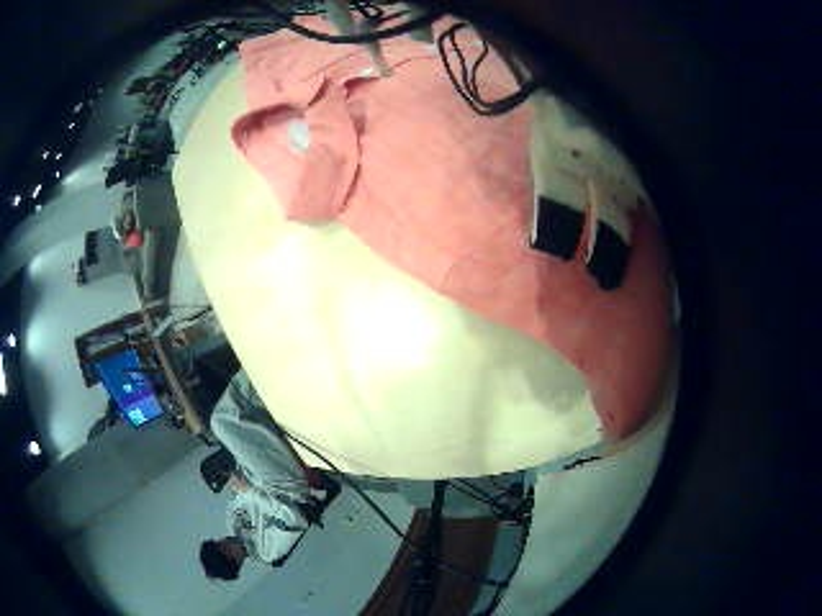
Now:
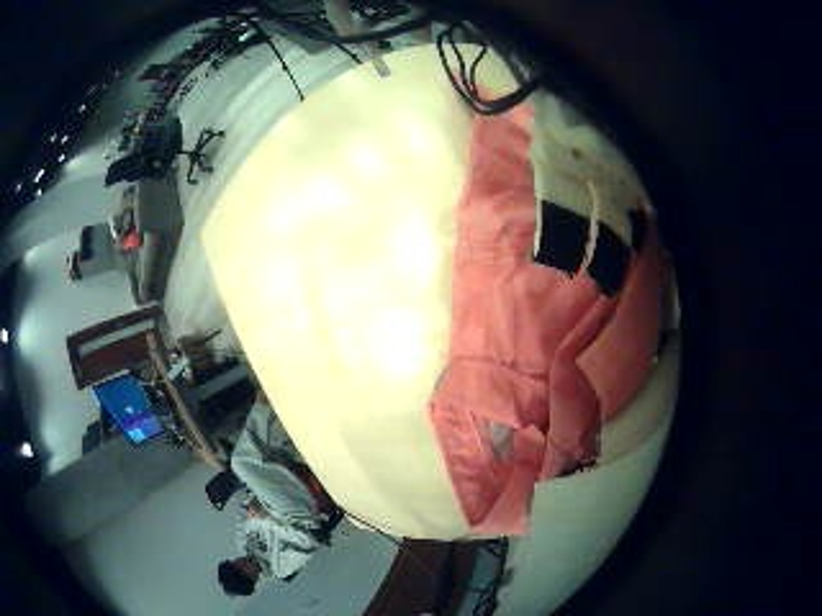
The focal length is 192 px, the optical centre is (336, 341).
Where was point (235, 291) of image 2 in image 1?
[184, 194]
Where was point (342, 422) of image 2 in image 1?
[237, 250]
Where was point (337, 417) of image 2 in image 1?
[234, 247]
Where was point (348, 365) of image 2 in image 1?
[233, 184]
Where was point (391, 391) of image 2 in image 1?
[258, 180]
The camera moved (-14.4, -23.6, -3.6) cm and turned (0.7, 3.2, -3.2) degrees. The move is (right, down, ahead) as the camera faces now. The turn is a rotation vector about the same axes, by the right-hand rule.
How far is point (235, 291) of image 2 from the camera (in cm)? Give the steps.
Match in image 1: (184, 194)
Lens distortion: too large to triangulate
Depth ≈ 28.3 cm
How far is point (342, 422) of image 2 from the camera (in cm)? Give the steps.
Match in image 1: (237, 250)
Lens distortion: too large to triangulate
Depth ≈ 25.2 cm
